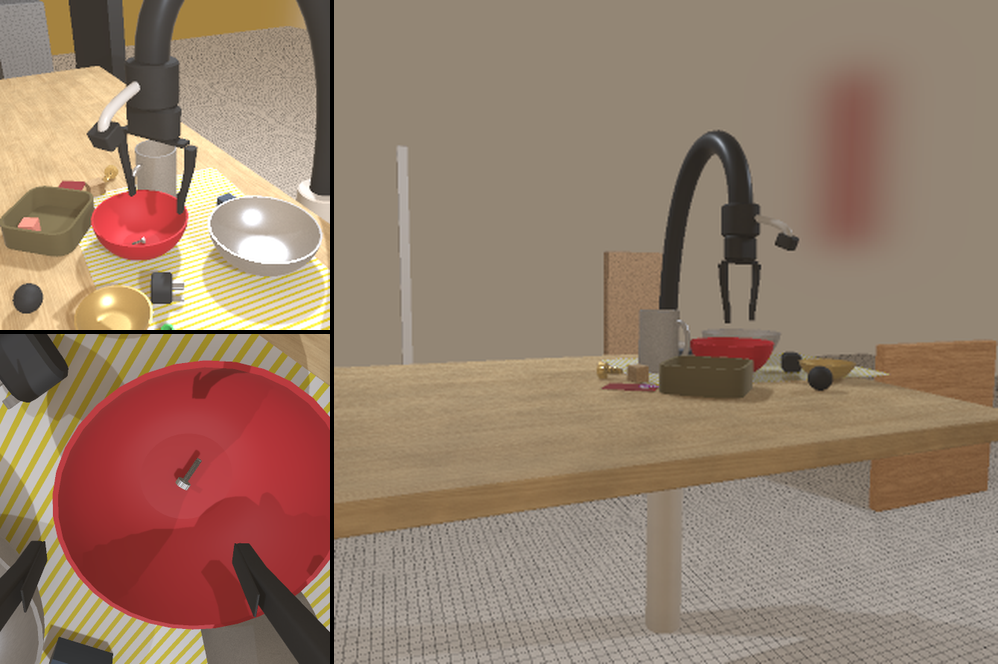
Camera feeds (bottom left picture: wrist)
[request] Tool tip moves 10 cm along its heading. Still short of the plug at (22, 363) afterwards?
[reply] no
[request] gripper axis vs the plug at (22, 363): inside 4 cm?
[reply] no
